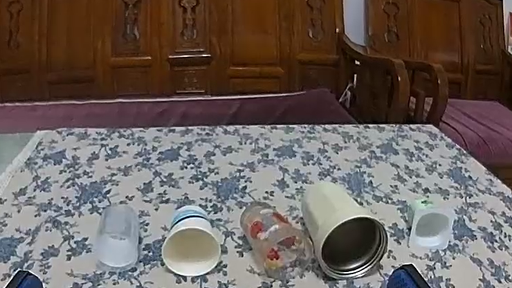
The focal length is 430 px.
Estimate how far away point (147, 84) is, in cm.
159.6
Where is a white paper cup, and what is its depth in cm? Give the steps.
Position in the image: (192, 245)
Opposite edges: (168, 233), (221, 252)
Size in pixels = sqrt((221 - 168)^2 + (252 - 233)^2) = 56 px
Actual size ≈ 6.9 cm
Depth = focal length * actual size / size in pixels = 430 * 6.9 / 56 = 53.0 cm
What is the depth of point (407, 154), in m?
0.848
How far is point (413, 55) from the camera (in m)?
1.598
